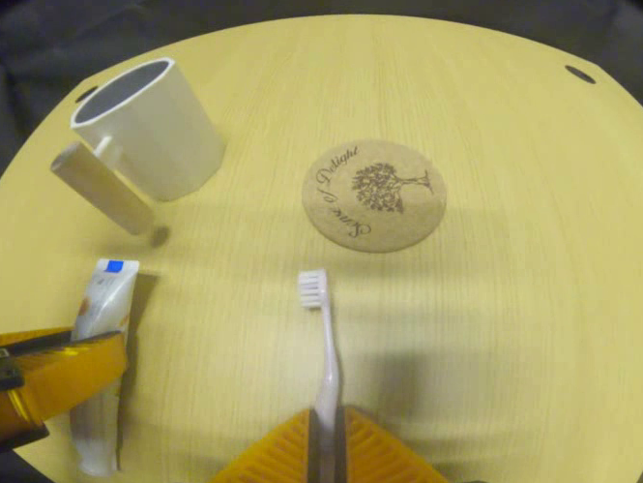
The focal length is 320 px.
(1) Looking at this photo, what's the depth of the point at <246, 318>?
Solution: 17.4 cm
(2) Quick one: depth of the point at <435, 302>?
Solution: 16.9 cm
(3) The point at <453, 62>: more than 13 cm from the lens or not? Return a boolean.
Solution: True
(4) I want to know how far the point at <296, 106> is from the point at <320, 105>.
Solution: 2.1 cm
